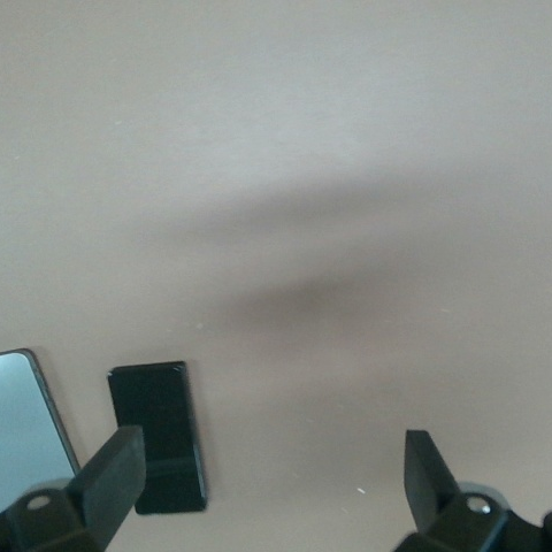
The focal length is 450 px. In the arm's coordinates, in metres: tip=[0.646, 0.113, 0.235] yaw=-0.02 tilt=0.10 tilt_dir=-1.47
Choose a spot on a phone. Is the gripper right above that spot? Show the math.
Phone: at (151, 393)
Going straight down, the gripper lands at: (290, 288)
Offset right in the picture ≈ -0.132 m
Offset up in the picture ≈ -0.100 m
Picture right, in the arm's axes = (cos(yaw), sin(yaw)) = (cos(-0.02), sin(-0.02)) = (1.000, -0.020)
Picture up, in the arm's axes = (-sin(yaw), cos(yaw)) = (0.020, 1.000)
Move = offset right × picture right + offset up × picture up = -0.132 × (1.000, -0.020) + (-0.100) × (0.020, 1.000) = (-0.134, -0.097) m
Target = tip + move = (0.646, 0.113) + (-0.134, -0.097) = (0.512, 0.016) m
Length of the move = √((-0.134)² + (-0.097)²) = 0.165 m
Lined up (within 0.02 m)? 0.165 ≥ 0.02, so no
